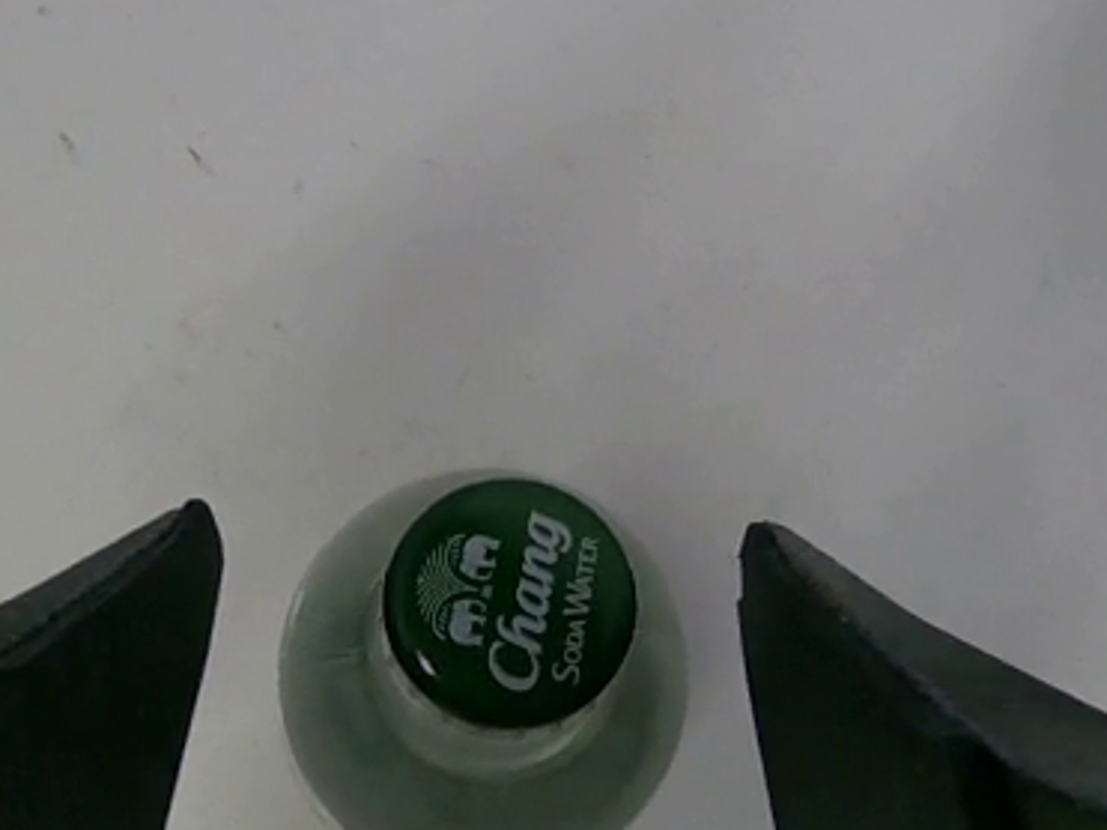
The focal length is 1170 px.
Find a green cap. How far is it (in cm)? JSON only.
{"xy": [508, 577], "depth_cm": 12.1}
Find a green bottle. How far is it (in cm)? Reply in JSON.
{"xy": [481, 652], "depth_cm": 11.8}
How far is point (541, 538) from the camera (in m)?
0.123
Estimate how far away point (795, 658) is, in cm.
11.8
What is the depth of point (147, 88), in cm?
33.3
